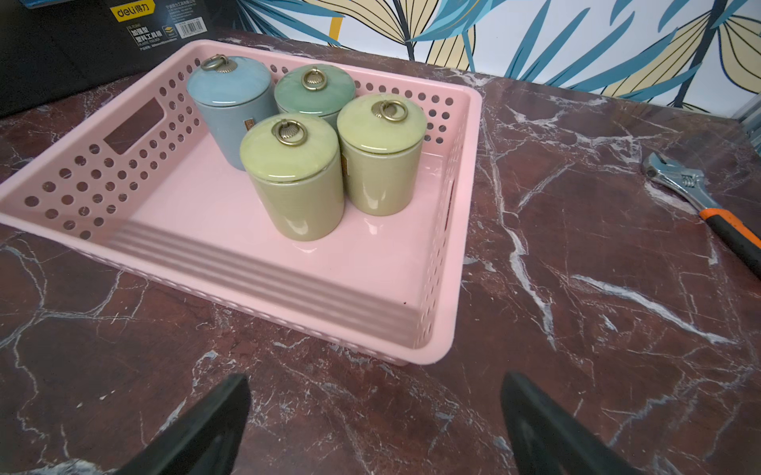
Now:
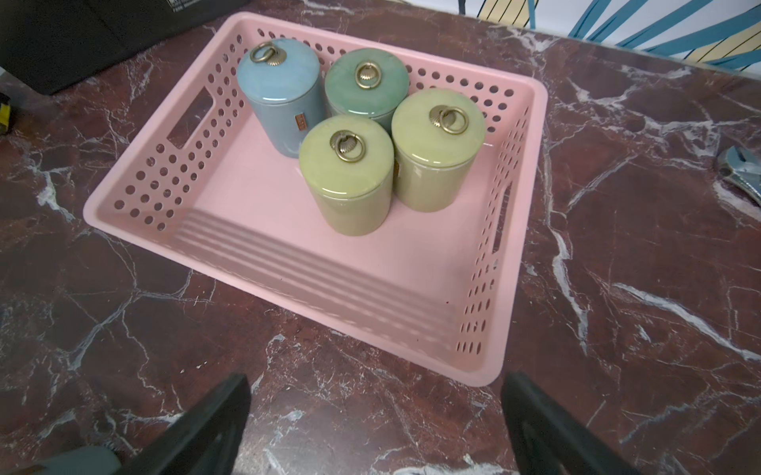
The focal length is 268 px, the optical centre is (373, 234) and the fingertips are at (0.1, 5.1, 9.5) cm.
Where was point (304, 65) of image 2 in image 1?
[256, 77]
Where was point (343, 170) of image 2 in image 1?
[284, 155]
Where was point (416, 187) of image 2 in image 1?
[365, 182]
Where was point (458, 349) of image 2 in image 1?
[416, 338]
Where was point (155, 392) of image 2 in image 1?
[36, 436]
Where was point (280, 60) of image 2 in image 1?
[230, 68]
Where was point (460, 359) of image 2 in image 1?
[415, 342]
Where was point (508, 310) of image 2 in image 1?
[456, 280]
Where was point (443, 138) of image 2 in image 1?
[386, 127]
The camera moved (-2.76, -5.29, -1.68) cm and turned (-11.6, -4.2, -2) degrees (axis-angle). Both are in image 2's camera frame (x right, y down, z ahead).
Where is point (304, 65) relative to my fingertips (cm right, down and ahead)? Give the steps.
Same point in image 1: (256, 77)
Lens distortion: small
With the camera's turn undone = (256, 77) rotated by (11.6, 4.2, 2) degrees = (270, -5)
Disparity in y = -5 - 65 = -70 px
Pixels from centre = -5 - 234 = -239 px
Depth = (focal length * move down - pixels from centre * move ahead) / disparity = (268 * (-5.29) - (-239) * (-1.68)) / (-70) = (-1417.72 - 401.52) / (-70) = -1819.24 / (-70) = 26.0 cm
Right of the camera ~ -6.7 cm
Down from the camera ~ -15.3 cm
Offset = (right, down, depth) - fingertips = (-6.7, -15.3, 26.0) - (0.1, 5.1, 9.5) = (-6.8, -20.4, 16.5) cm
Is that point where the fingertips would close? no
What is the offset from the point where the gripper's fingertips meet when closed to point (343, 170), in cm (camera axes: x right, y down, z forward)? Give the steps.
Same point in image 1: (284, 155)
Lens distortion: small
With the camera's turn undone = (284, 155) rotated by (11.6, 4.2, 2) degrees = (303, 91)
Disparity in y = 91 - 170 = -79 px
Pixels from centre = 91 - 234 = -143 px
Depth = (focal length * move down - pixels from centre * move ahead) / disparity = (268 * (-5.29) - (-143) * (-1.68)) / (-79) = (-1417.72 - 240.24) / (-79) = -1657.96 / (-79) = 21.0 cm
Right of the camera ~ -2.4 cm
Down from the camera ~ -4.6 cm
Offset = (right, down, depth) - fingertips = (-2.4, -4.6, 21.0) - (0.1, 5.1, 9.5) = (-2.5, -9.7, 11.5) cm
Is that point where the fingertips would close? no
